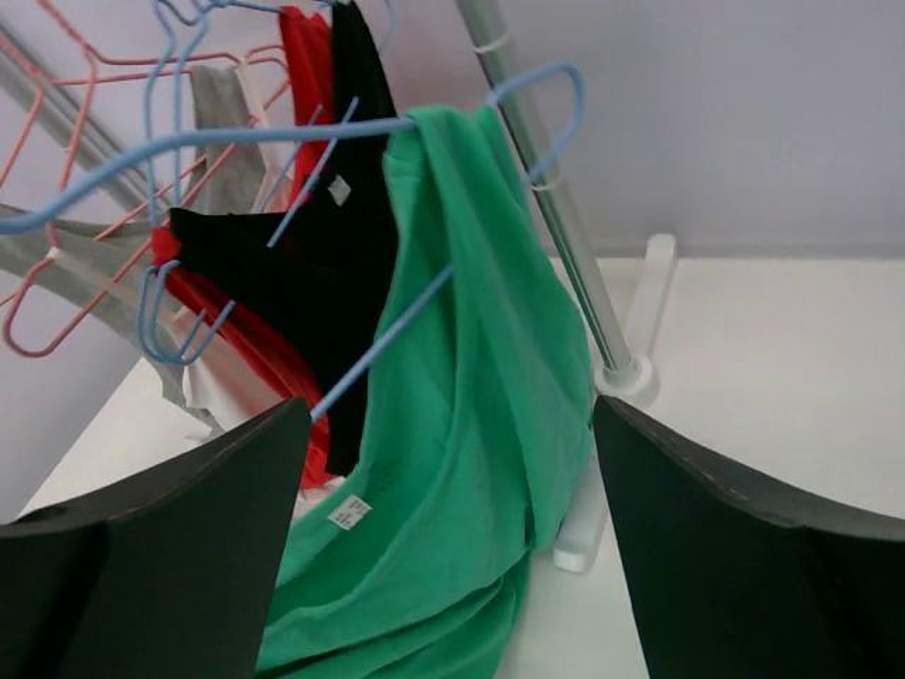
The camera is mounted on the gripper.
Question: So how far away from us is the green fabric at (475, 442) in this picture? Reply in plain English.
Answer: It's 27.1 centimeters away.

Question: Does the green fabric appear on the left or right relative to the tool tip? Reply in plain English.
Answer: Should be right.

